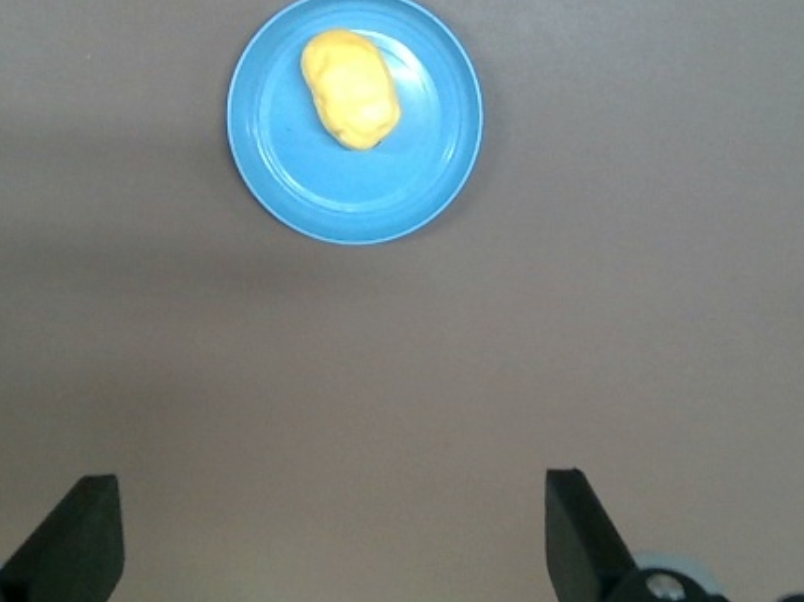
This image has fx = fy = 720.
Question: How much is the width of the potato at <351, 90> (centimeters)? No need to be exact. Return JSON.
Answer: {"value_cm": 6}

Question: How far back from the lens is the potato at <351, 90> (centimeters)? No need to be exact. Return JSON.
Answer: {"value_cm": 52}

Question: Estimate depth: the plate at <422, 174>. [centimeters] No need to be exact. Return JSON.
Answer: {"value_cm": 58}

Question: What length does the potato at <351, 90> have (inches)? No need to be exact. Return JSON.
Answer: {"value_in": 4}

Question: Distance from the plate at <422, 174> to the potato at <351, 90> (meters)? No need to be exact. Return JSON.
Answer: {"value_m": 0.10}

